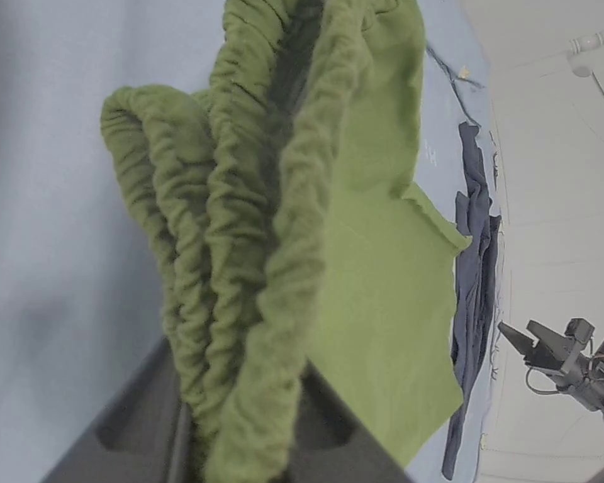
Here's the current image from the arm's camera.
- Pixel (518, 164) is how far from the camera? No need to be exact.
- Estimated at 105 cm.
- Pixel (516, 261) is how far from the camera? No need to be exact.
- Estimated at 99 cm.
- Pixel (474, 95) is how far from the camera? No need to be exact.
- Estimated at 73 cm.
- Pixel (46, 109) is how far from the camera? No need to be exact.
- Estimated at 9 cm.
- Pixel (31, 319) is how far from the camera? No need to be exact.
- Estimated at 9 cm.
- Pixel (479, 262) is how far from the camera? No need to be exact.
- Estimated at 65 cm.
